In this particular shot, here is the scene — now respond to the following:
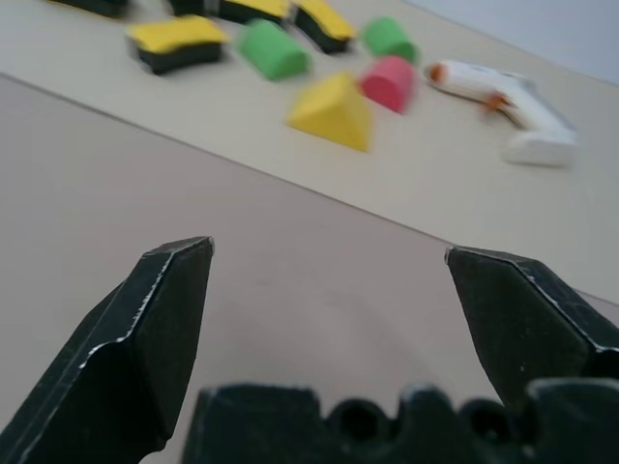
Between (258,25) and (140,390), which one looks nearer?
(140,390)

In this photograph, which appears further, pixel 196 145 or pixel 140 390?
pixel 196 145

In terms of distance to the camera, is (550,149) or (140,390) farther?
(550,149)

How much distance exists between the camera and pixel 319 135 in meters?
0.274

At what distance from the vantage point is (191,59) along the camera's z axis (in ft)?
0.933

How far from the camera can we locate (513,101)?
366 mm

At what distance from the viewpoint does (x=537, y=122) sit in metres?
0.351

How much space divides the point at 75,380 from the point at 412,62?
1.348 feet

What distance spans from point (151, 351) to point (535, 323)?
66mm

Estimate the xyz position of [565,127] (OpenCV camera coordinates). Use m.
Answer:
(0.242, -0.095, 0.348)

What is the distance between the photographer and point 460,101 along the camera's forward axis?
0.372 metres

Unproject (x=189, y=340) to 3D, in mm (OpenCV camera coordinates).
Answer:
(-24, 23, 79)

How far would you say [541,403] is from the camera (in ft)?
0.174

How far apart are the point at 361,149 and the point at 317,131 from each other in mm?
34

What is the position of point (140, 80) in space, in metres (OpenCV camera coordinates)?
(-0.114, -0.105, 0.267)

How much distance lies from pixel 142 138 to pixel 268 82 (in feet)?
0.387

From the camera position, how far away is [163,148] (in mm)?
232

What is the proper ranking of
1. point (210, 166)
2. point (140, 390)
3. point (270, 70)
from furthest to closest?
point (270, 70) > point (210, 166) > point (140, 390)

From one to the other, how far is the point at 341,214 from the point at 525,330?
0.169 m

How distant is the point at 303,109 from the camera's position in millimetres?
272

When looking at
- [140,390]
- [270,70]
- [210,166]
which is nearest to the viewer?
[140,390]

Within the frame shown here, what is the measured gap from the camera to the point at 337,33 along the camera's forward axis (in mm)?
349

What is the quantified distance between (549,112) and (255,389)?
0.410 metres
